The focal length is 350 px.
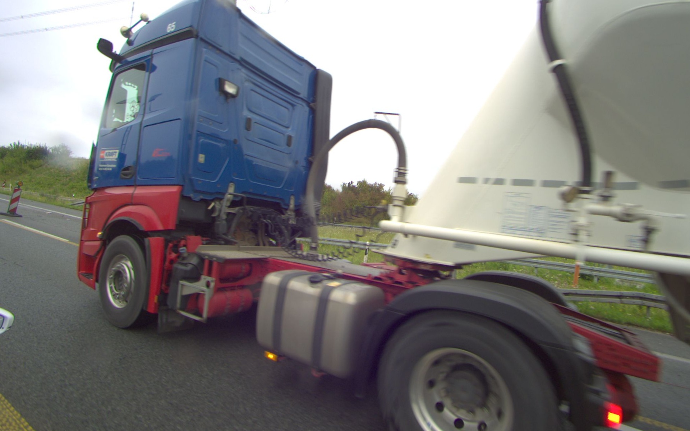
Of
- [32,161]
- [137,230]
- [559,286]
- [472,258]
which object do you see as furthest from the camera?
[32,161]

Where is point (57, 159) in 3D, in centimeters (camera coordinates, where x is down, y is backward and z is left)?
(-1123, -6289, 5122)

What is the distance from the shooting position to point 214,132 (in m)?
3.44

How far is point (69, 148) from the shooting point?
2678 inches

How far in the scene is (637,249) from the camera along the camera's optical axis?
201 cm

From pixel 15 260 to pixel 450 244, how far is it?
320 inches

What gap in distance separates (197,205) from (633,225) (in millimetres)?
3412

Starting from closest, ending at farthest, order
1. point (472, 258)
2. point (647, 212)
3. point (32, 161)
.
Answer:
1. point (647, 212)
2. point (472, 258)
3. point (32, 161)

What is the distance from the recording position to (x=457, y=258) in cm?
293

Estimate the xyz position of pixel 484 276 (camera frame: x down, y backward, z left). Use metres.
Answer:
(0.41, -2.94, -1.14)

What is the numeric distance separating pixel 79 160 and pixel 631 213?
7768cm

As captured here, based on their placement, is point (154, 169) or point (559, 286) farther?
point (154, 169)

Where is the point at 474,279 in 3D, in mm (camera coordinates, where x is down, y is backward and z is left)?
(443, -3027, -1088)

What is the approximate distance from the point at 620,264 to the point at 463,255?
1.06 metres

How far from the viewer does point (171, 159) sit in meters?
3.71

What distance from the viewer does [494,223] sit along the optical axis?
2800mm

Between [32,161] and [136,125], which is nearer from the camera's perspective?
[136,125]

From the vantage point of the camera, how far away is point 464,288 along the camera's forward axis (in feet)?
11.1

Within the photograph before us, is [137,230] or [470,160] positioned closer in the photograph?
[470,160]

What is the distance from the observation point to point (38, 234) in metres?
10.7

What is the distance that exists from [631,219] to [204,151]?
3431 mm

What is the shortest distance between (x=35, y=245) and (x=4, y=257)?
6.41 ft

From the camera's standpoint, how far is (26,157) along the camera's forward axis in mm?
62259
